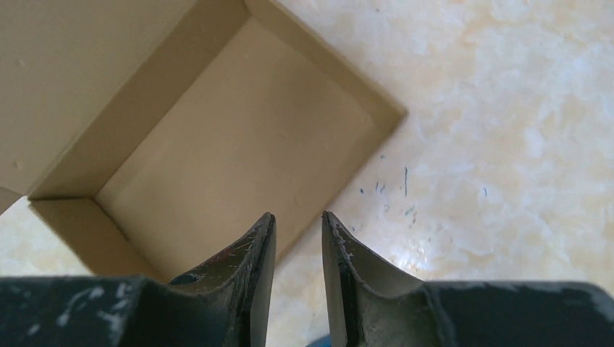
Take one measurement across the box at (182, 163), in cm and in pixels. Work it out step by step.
Actual size: about 27.1 cm
Edges: (91, 269), (302, 24)
Apparent size = sqrt((302 - 91)^2 + (269 - 24)^2) = 323 px
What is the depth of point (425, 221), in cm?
26.9
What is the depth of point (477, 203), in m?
0.26
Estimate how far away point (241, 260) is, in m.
0.09
